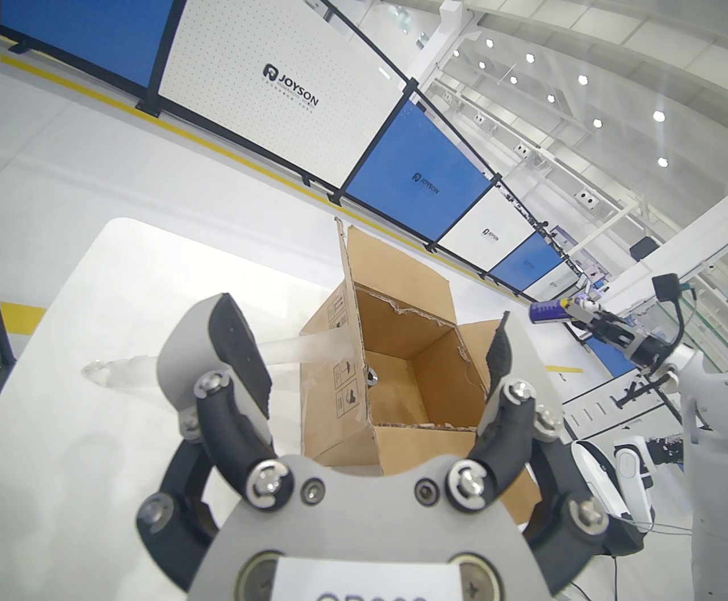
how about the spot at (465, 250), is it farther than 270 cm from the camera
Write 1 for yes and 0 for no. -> 1
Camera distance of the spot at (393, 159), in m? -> Somewhere near 2.457 m.
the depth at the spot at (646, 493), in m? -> Approximately 1.513 m.
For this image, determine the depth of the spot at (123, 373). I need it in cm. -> The spot at (123, 373) sits about 31.8 cm away.
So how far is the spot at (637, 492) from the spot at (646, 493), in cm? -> Just about 9.7 cm.
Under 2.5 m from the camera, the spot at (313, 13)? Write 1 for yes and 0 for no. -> 1
